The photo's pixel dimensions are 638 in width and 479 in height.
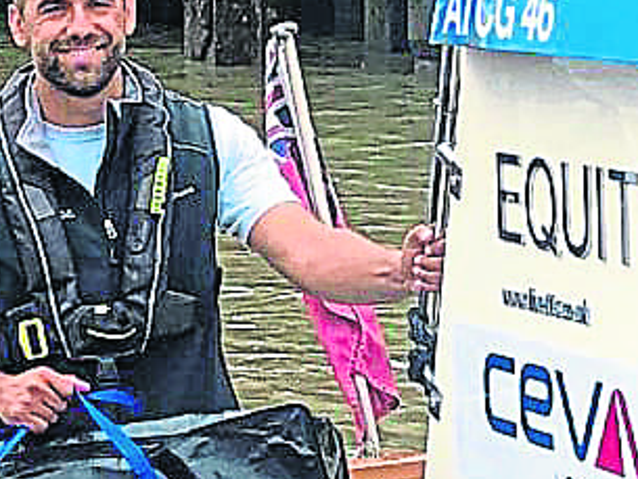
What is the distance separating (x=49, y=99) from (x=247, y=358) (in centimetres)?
629

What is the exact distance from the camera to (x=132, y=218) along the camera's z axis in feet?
14.4

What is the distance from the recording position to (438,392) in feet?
12.4

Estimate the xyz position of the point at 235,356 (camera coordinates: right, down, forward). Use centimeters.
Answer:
(-31, 44, 1069)

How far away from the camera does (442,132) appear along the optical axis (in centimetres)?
386

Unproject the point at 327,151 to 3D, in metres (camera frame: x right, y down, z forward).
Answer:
(0.05, -0.50, 16.16)

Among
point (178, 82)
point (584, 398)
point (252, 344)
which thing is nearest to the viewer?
point (584, 398)

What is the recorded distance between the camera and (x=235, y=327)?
11179 millimetres

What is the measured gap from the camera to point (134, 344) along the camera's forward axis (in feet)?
14.4

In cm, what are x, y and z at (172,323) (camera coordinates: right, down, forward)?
(-23, 13, 444)

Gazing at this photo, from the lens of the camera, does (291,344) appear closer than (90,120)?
No

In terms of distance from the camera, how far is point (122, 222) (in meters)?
4.39

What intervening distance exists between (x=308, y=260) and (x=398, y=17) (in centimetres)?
1755

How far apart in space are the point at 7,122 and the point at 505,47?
3.54ft

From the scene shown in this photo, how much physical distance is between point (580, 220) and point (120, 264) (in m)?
1.10

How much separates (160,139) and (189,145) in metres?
0.06

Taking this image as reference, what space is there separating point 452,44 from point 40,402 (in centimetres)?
85

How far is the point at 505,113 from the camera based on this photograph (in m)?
3.67

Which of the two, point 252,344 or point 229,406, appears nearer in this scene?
point 229,406

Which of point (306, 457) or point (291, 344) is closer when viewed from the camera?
point (306, 457)

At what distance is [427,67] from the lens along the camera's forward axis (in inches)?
764

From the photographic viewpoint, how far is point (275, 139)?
194 inches

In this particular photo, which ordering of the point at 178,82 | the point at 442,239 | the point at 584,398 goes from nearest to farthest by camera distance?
1. the point at 584,398
2. the point at 442,239
3. the point at 178,82
